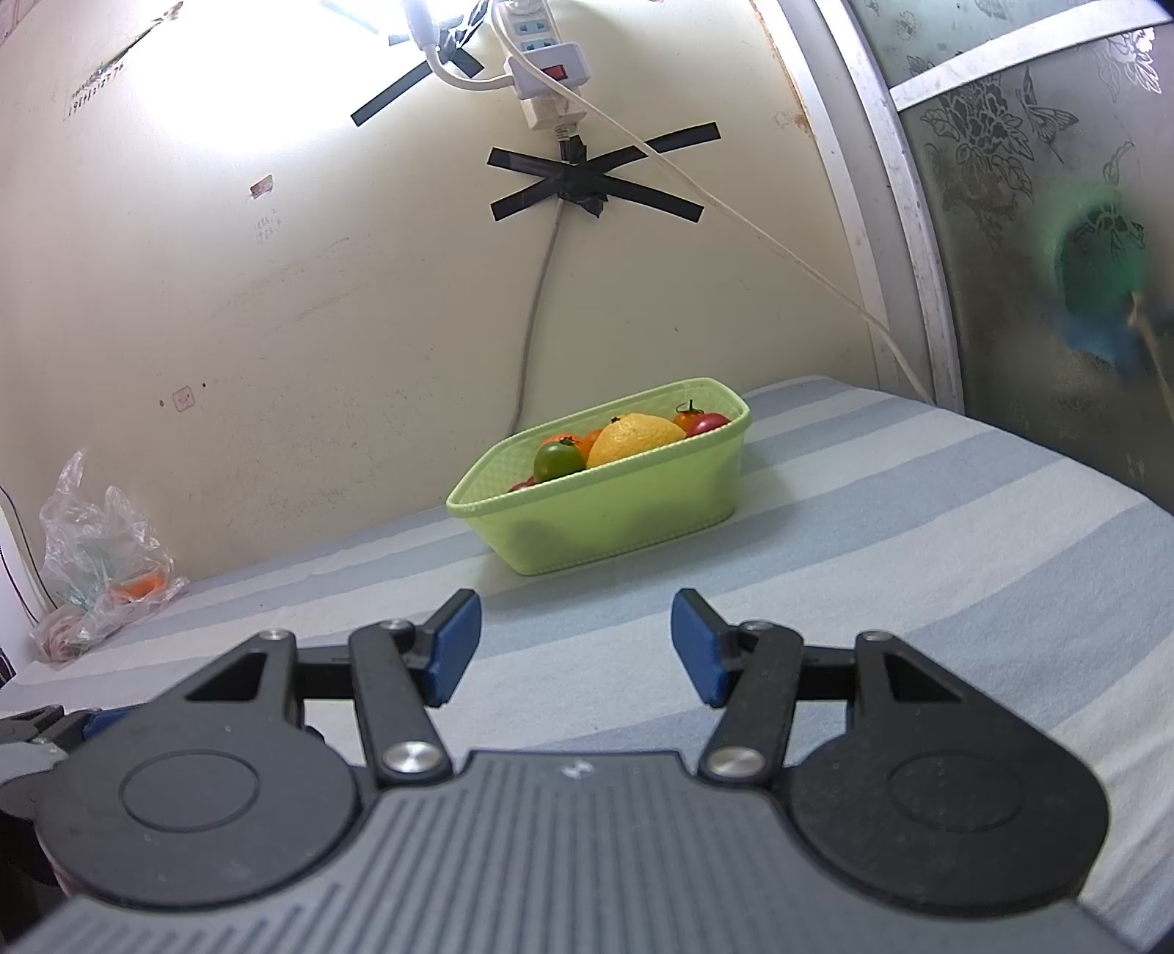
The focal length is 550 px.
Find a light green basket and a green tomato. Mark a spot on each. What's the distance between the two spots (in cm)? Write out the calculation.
Light green basket: pixel (631, 522), depth ≈ 28.5 cm
Green tomato: pixel (559, 459), depth ≈ 31.2 cm
Offset in the image plane ≈ 5.1 cm
Depth offset = 31.2 - 28.5 = 2.7 cm
Straight-line distance = sqrt(offset in the image plane^2 + depth offset^2) = sqrt(5.1^2 + 2.7^2) = 5.8 cm
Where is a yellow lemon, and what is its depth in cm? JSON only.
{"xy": [635, 439], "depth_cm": 29.0}
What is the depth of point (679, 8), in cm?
41.6
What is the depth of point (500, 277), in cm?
50.7
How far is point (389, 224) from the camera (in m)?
0.488
